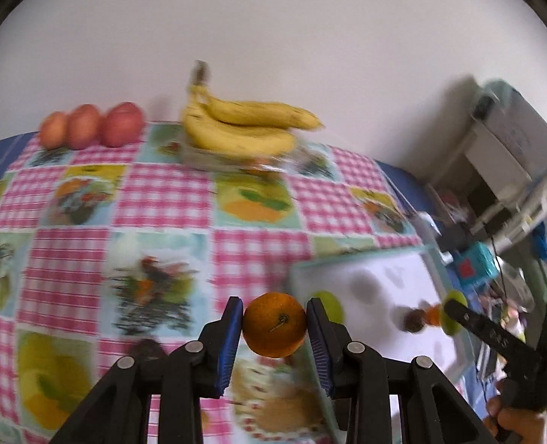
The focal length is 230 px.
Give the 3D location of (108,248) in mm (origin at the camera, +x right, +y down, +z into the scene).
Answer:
(-182, 25, 208)

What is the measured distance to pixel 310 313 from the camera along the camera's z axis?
10.1cm

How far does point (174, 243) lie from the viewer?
0.782 ft

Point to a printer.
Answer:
(510,142)

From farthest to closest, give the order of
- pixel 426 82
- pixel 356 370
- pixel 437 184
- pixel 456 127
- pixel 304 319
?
pixel 437 184 → pixel 456 127 → pixel 426 82 → pixel 304 319 → pixel 356 370

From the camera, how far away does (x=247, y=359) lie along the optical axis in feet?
0.629

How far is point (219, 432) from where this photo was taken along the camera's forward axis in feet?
0.453

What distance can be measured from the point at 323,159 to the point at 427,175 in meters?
0.422

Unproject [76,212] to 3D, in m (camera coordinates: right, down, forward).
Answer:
(-0.246, -0.018, 0.215)

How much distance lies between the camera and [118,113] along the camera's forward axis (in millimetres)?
275

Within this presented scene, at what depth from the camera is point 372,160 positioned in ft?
1.693

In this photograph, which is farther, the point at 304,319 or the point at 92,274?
the point at 92,274

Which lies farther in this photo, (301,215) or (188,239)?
(301,215)

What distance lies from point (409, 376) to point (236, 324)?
0.070 m

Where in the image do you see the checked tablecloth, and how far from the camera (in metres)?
[162, 195], 0.270 metres

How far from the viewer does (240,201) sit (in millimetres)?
303

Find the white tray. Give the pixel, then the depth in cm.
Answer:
(393, 278), 30.5 cm

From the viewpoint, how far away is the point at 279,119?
1.040 ft

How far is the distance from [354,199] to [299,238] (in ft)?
0.534

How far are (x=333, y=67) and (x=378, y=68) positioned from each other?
9.7cm
